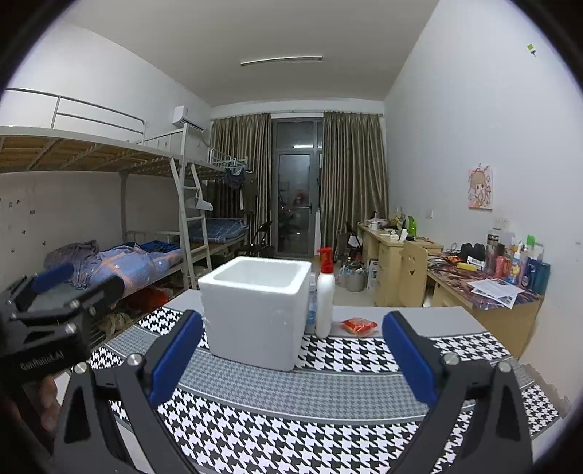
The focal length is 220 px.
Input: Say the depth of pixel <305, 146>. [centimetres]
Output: approximately 384.2 centimetres
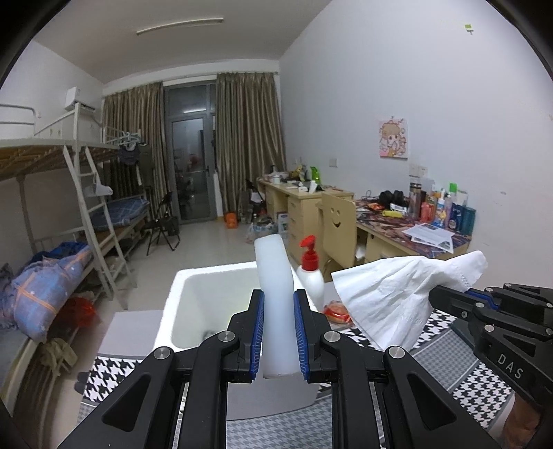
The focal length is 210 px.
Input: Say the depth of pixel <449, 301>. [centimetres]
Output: approximately 11.2 centimetres
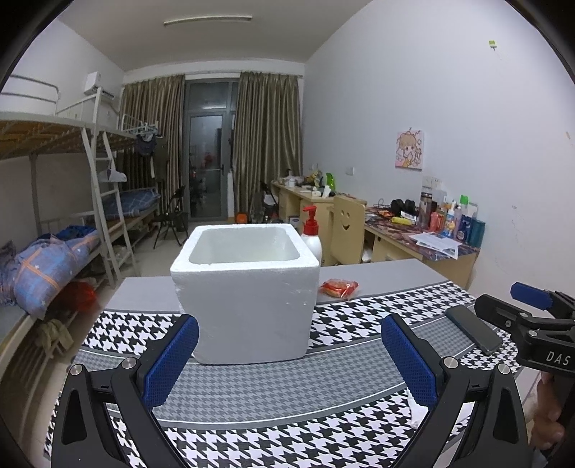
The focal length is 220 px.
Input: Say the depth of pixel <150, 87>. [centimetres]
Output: approximately 246.2 centimetres
